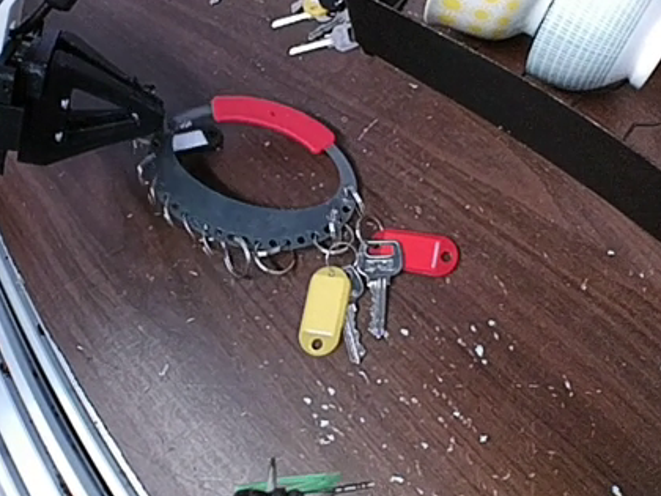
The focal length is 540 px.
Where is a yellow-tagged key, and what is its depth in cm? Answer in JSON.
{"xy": [324, 309], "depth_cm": 28.0}
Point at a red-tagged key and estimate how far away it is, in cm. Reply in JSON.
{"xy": [413, 252], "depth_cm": 28.0}
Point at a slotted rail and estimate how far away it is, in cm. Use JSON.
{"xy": [51, 482], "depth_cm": 28.7}
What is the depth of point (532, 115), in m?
0.245
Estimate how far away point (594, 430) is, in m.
0.212
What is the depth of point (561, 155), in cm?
25.7
